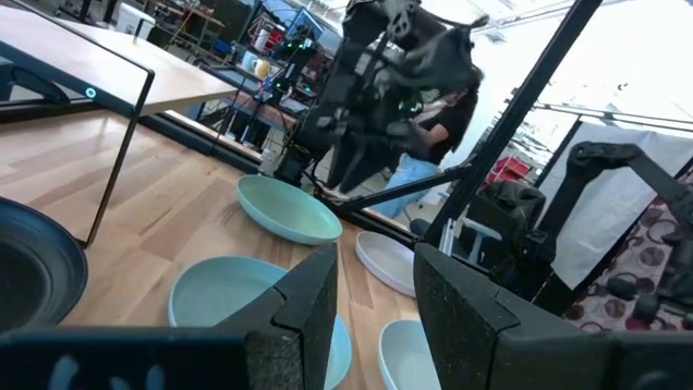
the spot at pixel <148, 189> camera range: 0.493 meters.
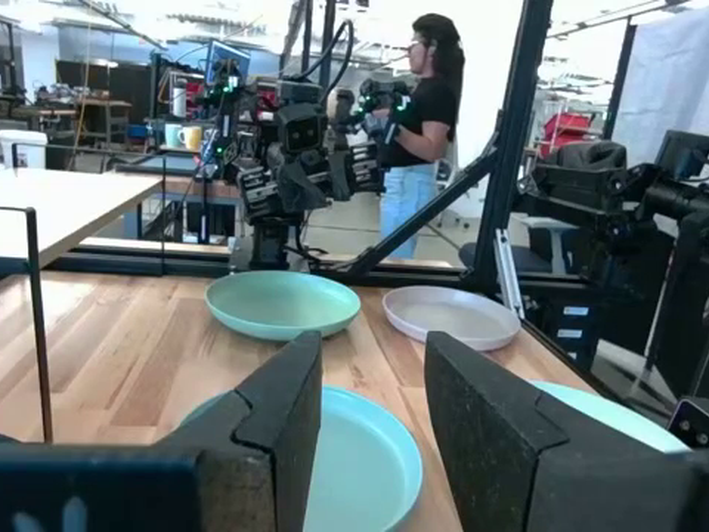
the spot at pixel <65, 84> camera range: 3.913 meters.
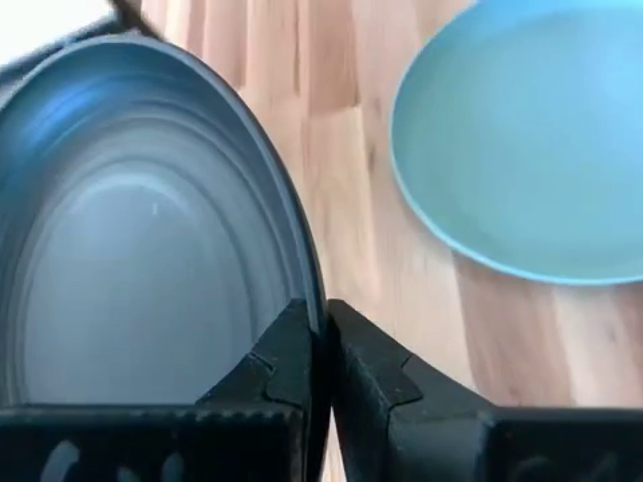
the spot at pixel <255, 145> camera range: 0.111 meters.
